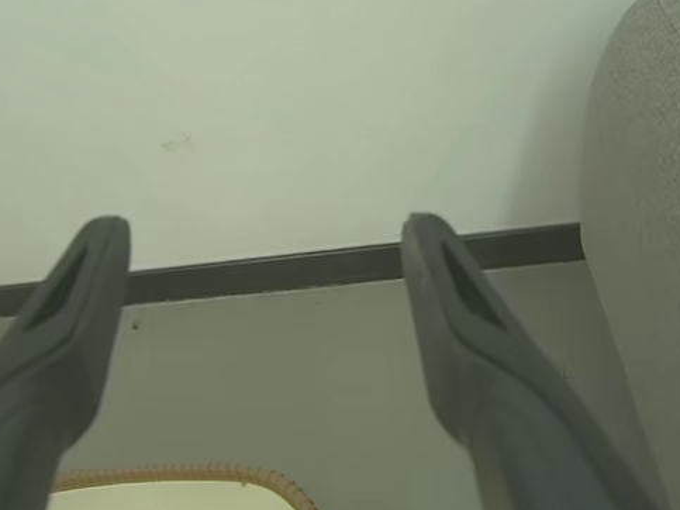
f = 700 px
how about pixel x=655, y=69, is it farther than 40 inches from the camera No
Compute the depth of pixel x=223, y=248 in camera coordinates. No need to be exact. 75 centimetres
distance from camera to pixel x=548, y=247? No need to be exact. 70 centimetres
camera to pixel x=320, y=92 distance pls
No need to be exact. 61 centimetres
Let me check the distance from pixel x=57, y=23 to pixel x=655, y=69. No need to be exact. 48 centimetres
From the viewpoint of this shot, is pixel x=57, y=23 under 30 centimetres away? No
